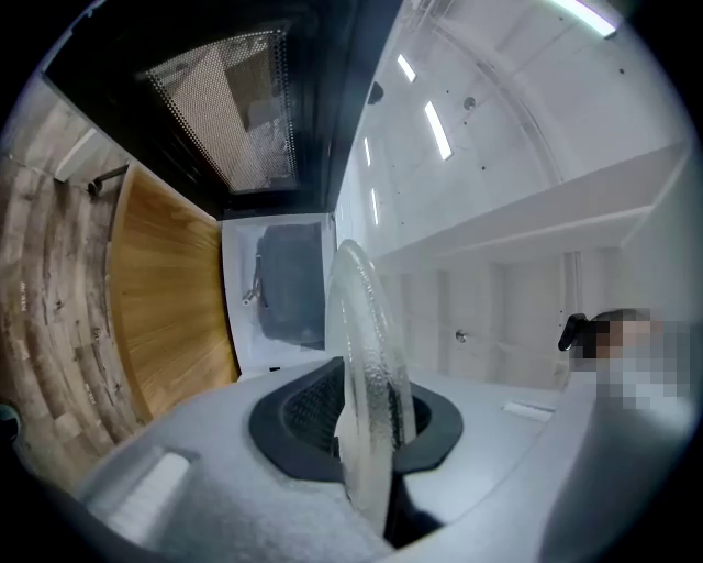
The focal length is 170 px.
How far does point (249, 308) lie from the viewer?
34.1cm

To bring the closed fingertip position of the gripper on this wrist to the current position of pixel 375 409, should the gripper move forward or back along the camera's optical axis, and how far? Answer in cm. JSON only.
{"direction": "back", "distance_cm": 3.1}

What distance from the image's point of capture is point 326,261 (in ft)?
1.16

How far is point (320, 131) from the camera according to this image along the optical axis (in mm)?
139

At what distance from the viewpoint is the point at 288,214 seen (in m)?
0.33

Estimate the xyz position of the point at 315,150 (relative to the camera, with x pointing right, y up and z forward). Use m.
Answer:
(-0.043, 0.153, 0.168)

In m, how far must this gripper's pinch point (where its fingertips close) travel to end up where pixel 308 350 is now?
0.31

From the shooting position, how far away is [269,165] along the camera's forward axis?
19.2cm

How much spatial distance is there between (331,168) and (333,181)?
1.22 inches

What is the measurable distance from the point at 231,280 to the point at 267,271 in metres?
0.09

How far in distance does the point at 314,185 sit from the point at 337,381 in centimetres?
26.4

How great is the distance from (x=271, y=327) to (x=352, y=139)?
1.252 ft

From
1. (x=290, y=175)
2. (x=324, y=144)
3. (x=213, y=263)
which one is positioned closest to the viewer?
(x=324, y=144)

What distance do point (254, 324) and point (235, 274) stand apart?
0.405ft

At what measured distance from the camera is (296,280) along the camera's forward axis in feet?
1.16

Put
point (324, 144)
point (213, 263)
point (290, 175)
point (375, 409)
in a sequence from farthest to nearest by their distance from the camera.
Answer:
1. point (213, 263)
2. point (290, 175)
3. point (324, 144)
4. point (375, 409)

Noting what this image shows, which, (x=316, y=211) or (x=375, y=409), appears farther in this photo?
(x=316, y=211)

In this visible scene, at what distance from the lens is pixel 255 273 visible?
33.8 cm

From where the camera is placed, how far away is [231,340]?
35.0cm

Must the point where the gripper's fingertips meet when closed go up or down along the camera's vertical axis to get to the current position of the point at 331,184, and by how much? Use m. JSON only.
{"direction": "up", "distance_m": 0.198}

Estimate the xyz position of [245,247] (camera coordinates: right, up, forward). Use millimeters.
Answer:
(-234, 65, 328)

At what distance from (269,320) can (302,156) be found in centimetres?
33.0

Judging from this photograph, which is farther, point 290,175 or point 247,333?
point 247,333

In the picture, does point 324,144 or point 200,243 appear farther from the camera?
point 200,243

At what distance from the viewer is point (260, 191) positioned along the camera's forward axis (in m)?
0.25

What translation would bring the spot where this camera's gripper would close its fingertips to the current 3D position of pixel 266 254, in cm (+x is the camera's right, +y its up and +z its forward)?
(-19.4, 10.3, 22.8)

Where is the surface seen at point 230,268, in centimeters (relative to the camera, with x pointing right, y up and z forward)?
(-27.2, 1.9, 32.4)
